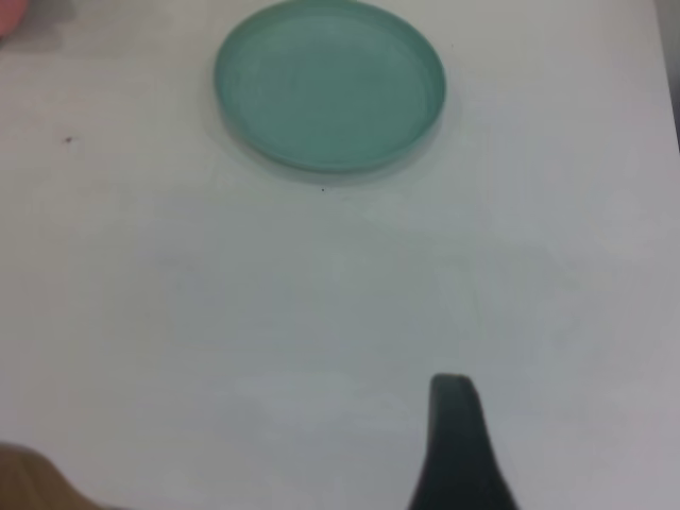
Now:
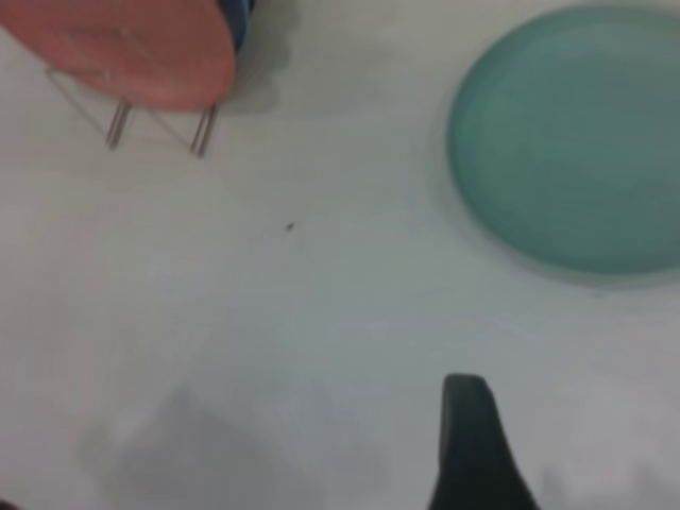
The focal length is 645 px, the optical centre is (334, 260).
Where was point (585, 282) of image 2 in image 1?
[325, 183]
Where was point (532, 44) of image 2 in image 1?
[288, 27]
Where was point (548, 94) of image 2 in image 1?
[299, 62]
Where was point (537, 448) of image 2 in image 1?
[289, 290]
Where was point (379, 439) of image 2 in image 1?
[162, 292]
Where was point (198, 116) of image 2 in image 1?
out of view
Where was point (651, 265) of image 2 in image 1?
[369, 171]
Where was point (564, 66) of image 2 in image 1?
[311, 45]
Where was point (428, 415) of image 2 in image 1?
[205, 273]
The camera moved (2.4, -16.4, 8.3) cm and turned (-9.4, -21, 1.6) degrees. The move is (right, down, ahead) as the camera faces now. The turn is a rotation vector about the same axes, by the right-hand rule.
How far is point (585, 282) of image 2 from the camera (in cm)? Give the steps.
Match in image 1: (325, 183)
Lens distortion: small
Without the rotation = (325, 183) rotated by (9.4, 21, -1.6) degrees = (572, 59)
Parallax in y = 59 − 282 = -223 px
Pixels from centre = 59 − 260 = -201 px
Depth = (focal length × move down − pixels from centre × move ahead) / parallax = (645 × (-16.4) − (-201) × 8.3) / (-223) = (-10578 − (-1668.3)) / (-223) = -8909.7 / (-223) = 40.0 cm
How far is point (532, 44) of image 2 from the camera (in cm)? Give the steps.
Match in image 1: (288, 27)
Lens distortion: small
Without the rotation = (288, 27) rotated by (9.4, 21, -1.6) degrees = (528, -118)
Parallax in y = -118 − 44 = -162 px
Pixels from centre = -118 − 260 = -378 px
Depth = (focal length × move down − pixels from centre × move ahead) / parallax = (645 × (-16.4) − (-378) × 8.3) / (-162) = (-10578 − (-3137.4)) / (-162) = -7440.6 / (-162) = 45.9 cm
